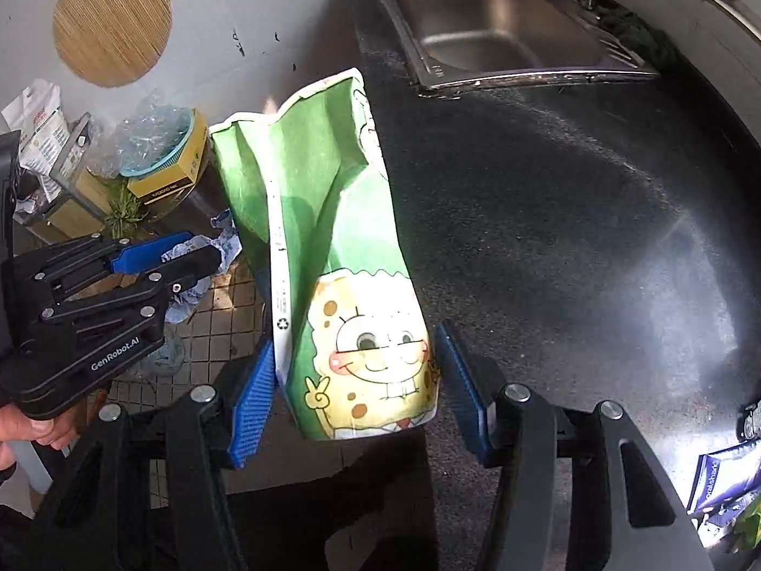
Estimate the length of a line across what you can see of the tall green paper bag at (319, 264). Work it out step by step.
True span: about 4.6 cm
Endpoints: (271, 277), (398, 244)
Apparent span = sqrt((398 - 271)^2 + (277 - 244)^2) = 131 px
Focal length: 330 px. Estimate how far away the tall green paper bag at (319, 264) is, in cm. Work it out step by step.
Distance from the camera = focal length * true span / apparent span = 330 * 4.6 / 131 = 11.6 cm
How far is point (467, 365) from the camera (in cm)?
8.7
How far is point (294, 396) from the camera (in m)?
0.10
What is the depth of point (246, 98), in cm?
107.3
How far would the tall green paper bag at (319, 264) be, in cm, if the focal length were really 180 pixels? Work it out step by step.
Distance from the camera = focal length * true span / apparent span = 180 * 4.6 / 131 = 6.3 cm
